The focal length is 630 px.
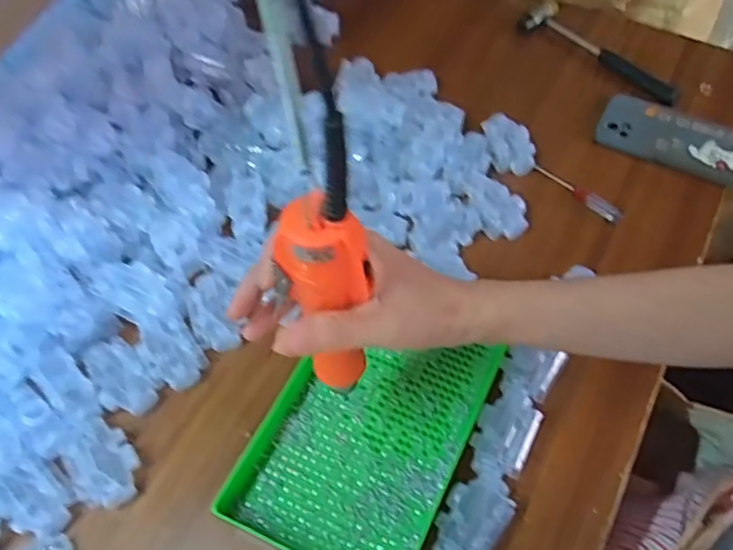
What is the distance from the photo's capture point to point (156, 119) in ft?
2.138

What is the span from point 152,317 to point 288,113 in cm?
24.4

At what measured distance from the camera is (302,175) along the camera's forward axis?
2.067 feet

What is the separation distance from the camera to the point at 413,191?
1.958 feet

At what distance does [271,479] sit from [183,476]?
7.6cm

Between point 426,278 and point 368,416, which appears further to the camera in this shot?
point 368,416

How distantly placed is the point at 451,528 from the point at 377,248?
23.2 centimetres

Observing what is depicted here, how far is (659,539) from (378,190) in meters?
0.407

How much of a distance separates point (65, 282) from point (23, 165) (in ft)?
0.417

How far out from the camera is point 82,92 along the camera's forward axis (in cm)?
65.6

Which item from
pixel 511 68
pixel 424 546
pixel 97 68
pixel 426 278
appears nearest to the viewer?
pixel 426 278

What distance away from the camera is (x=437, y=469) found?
0.484 meters

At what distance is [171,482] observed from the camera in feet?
1.686

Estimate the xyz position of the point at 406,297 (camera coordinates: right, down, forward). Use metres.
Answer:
(0.023, 0.012, 0.351)

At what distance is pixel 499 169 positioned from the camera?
2.128 feet

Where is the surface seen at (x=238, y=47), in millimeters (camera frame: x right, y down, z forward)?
(-144, -258, 731)

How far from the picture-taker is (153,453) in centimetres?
52.7

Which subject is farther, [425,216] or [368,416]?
[425,216]

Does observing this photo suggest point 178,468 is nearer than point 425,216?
Yes

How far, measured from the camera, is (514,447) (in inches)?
19.00

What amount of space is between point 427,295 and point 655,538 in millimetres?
358

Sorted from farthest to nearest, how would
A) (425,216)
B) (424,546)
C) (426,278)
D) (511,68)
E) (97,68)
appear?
(511,68) > (97,68) > (425,216) > (424,546) > (426,278)

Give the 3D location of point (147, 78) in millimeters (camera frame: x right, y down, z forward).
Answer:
(-227, -205, 681)
